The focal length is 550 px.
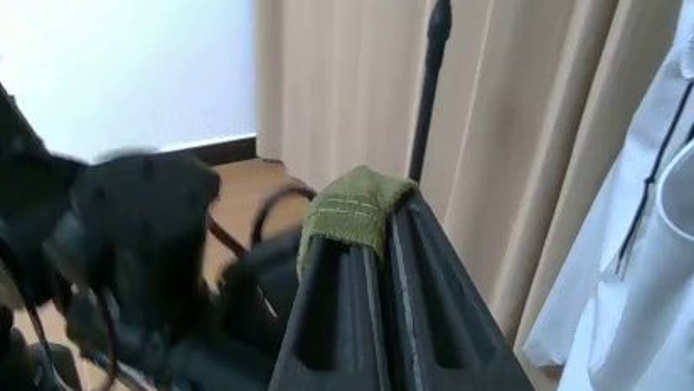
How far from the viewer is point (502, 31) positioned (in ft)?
2.732

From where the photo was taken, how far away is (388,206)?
0.120 metres

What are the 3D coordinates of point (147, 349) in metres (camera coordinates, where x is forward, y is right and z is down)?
(0.274, -0.103, 0.080)

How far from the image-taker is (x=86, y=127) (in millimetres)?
1942

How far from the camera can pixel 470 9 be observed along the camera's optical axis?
3.131 ft

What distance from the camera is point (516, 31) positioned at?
2.687 feet

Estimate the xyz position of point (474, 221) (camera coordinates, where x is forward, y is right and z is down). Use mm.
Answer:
(1013, 234, 50)

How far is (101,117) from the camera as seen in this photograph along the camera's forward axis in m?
1.947

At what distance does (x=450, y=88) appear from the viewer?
1.044 metres

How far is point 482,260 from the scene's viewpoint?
1041mm

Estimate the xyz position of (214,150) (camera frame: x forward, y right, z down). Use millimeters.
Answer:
(2142, -520, -173)

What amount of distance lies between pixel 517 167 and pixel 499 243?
0.160m

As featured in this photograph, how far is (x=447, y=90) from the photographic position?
1.051 m

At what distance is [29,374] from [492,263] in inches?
30.44
